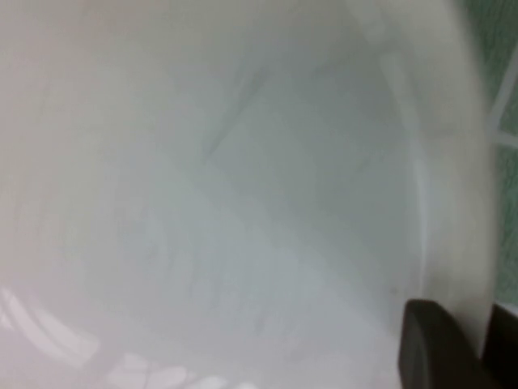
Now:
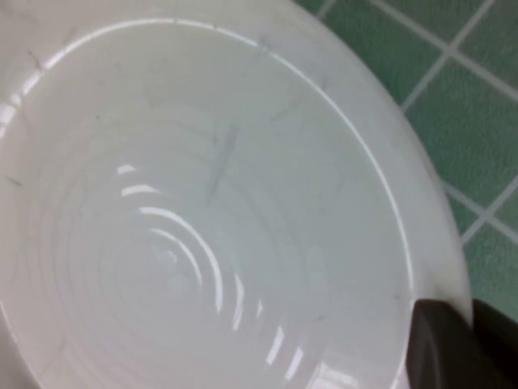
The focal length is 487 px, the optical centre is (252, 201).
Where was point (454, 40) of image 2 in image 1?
out of view
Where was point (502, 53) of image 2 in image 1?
out of view
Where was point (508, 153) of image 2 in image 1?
out of view
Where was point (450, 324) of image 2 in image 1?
on the gripper
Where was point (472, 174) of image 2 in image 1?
out of view
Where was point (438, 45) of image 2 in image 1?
out of view
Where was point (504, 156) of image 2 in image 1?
out of view
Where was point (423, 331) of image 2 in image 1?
on the gripper
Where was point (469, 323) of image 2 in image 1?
on the gripper
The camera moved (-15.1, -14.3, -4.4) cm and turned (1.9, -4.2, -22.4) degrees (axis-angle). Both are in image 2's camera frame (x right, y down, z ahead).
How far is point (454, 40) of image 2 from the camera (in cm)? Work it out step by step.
Match in image 1: out of view, so can't triangulate
Depth ~ 19.0 cm
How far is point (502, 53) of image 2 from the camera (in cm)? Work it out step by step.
Match in image 1: out of view, so can't triangulate
Depth ~ 18.6 cm
